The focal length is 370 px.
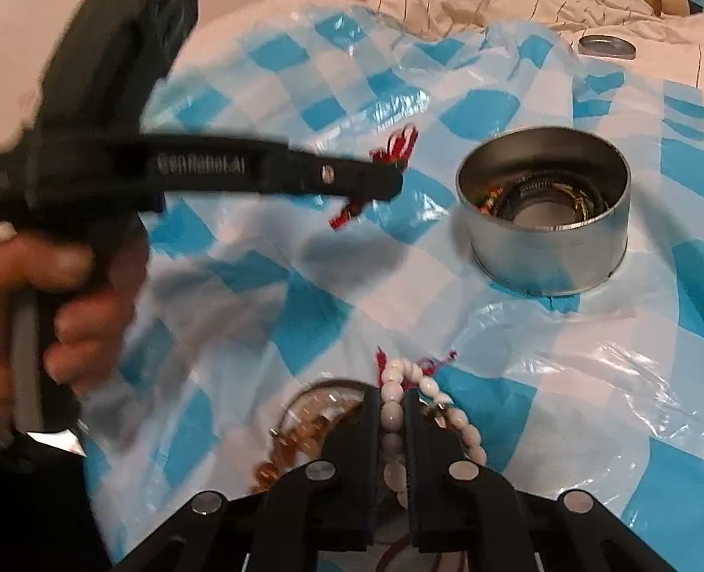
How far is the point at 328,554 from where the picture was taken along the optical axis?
11.6 centimetres

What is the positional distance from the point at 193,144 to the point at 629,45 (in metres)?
0.684

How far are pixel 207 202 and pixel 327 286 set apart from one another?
7.21 inches

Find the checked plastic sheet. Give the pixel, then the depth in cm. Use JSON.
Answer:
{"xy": [687, 418], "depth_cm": 9.5}

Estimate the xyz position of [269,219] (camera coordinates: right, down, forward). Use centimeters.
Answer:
(-7.1, -5.7, 30.4)

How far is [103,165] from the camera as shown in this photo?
7.7 centimetres

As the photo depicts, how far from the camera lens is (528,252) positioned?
0.519 feet

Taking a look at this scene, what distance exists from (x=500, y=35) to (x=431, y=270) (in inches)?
13.17

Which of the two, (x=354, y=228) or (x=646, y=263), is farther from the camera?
(x=354, y=228)

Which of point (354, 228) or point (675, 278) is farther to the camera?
point (354, 228)

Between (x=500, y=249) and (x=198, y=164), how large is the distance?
14.0 cm

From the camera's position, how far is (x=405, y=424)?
0.096m

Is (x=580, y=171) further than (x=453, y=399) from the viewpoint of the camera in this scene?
Yes

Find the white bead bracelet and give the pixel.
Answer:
[393,381]

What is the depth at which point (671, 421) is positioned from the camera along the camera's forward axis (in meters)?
0.098

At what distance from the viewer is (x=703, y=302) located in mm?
116

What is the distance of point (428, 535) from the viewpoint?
0.057 metres

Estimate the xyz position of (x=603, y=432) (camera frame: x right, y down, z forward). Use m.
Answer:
(0.097, 0.056, 0.110)

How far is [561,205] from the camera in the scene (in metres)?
0.201
